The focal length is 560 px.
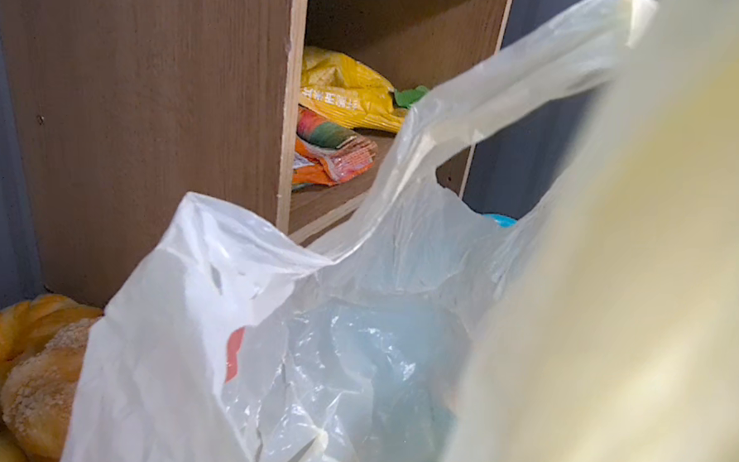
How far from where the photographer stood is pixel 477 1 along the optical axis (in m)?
0.55

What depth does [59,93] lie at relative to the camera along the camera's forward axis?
434 mm

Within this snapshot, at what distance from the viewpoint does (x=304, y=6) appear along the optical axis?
0.978 feet

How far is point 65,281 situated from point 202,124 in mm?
256

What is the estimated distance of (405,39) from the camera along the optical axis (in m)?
0.60

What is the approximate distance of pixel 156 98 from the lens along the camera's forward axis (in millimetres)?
377

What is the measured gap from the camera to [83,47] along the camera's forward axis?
0.40 metres

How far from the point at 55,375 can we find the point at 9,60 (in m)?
0.23

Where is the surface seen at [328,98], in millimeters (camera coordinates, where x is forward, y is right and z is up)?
(493, -31, 107)

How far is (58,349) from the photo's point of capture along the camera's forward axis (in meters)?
0.39

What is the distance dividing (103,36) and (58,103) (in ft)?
0.28

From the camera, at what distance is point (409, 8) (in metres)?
0.59

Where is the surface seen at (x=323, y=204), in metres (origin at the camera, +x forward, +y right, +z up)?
(0.411, -0.030, 0.018)

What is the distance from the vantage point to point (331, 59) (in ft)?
1.75

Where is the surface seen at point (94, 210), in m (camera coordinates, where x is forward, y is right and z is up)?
(0.464, -0.207, 0.014)
